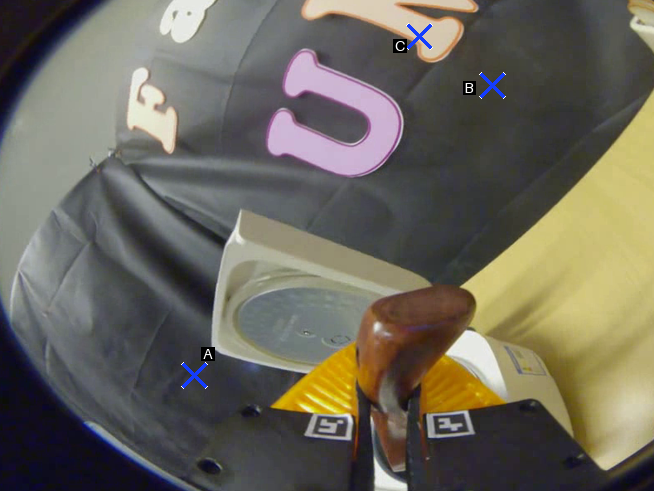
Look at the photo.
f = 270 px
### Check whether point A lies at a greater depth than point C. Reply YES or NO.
YES

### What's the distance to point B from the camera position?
33.1 cm

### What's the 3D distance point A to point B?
116.7 cm

